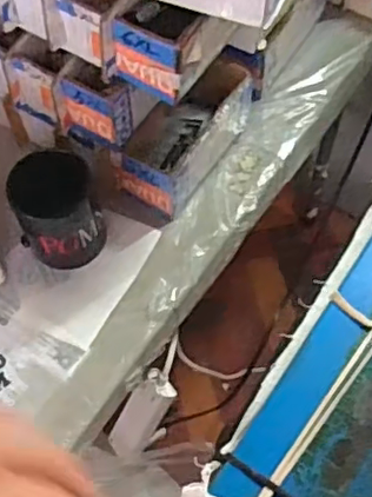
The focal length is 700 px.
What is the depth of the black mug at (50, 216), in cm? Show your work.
Opposite edges: (38, 150), (74, 269)
Real size ≈ 12.0 cm
Size in pixels = √((74 - 38)² + (269 - 150)²) = 124 px
Distance from the camera = focal length · real size / size in pixels = 700 · 12.0 / 124 = 67.7 cm
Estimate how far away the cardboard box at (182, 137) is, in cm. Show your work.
Opposite edges: (239, 62), (134, 198)
Real size ≈ 17.9 cm
Size in pixels = √((239 - 134)² + (198 - 62)²) = 172 px
Distance from the camera = focal length · real size / size in pixels = 700 · 17.9 / 172 = 72.8 cm
